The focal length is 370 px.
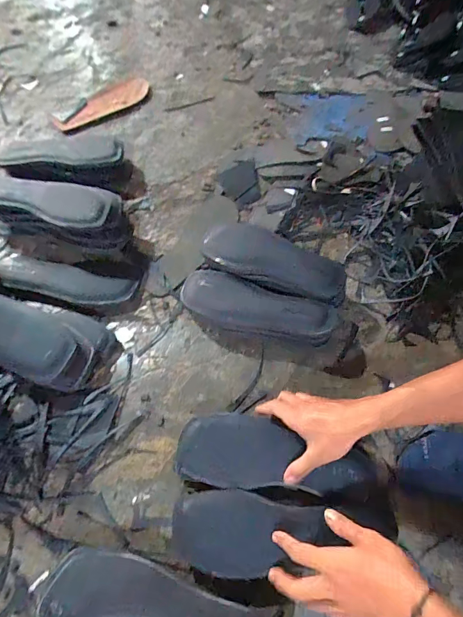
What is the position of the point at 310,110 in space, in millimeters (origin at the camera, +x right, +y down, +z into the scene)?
(188, -456, 883)

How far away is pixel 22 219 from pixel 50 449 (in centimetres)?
41.8

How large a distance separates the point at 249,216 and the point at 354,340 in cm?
33.1

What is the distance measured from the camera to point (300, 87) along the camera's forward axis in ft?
3.088

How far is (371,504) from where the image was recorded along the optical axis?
0.435 m

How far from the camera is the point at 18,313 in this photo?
603mm

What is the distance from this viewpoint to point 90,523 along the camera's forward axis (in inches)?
18.60

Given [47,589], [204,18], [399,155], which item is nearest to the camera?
[47,589]

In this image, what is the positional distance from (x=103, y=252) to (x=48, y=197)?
0.407 feet

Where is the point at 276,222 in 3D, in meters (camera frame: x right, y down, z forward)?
(0.092, -0.164, 0.732)

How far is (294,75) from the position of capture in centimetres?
95.6

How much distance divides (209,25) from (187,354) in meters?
1.078

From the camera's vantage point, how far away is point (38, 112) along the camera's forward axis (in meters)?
0.961

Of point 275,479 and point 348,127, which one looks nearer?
point 275,479

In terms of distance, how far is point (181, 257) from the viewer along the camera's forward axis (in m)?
0.690

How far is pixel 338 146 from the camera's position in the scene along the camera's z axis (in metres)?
0.816

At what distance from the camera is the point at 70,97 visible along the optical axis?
994 millimetres

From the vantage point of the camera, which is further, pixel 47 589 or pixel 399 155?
pixel 399 155

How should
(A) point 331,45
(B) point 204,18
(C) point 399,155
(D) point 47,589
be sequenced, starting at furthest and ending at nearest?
(B) point 204,18, (A) point 331,45, (C) point 399,155, (D) point 47,589

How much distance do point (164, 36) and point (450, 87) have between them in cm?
79.4

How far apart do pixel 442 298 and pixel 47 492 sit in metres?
0.663

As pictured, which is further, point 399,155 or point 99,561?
point 399,155

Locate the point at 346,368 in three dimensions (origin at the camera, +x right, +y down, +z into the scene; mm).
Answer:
(182, 96, 554)
